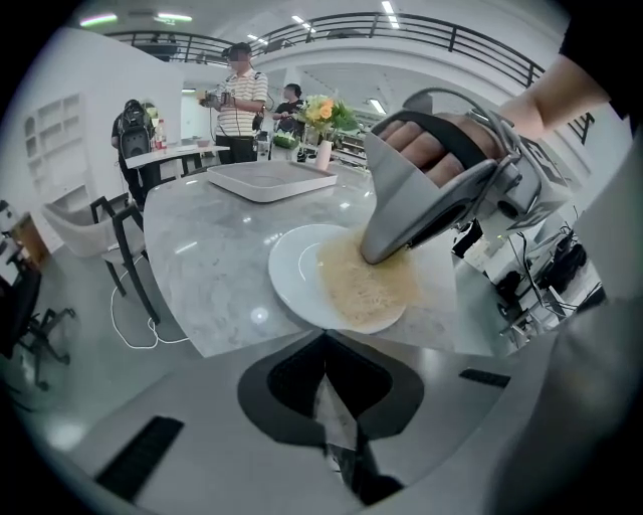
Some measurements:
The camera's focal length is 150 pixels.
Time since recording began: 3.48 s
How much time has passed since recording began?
3.48 s have passed since recording began.

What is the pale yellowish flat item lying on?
It is lying on the white plate, partly overhanging its edge.

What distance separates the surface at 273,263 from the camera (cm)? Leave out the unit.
14.5

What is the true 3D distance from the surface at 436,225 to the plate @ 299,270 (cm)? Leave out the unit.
13.6

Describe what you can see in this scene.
A round, light marble-look table holds a white plate with a flat, pale yellowish item on it, a shallow pale tray, and a vase of flowers. A hand strapped into a grey device reaches in from the right, over the plate. Behind the table is a bright indoor space with several people, chairs, another table and a curved upper level with a dark railing.

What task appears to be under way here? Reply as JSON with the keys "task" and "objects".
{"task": "handling or wiping with a pale yellowish item at a white plate using a hand-held grey device", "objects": ["white plate", "pale yellowish flat item", "grey hand-held device"]}

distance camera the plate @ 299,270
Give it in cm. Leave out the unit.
15.1

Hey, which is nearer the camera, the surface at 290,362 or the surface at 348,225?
surface at 290,362

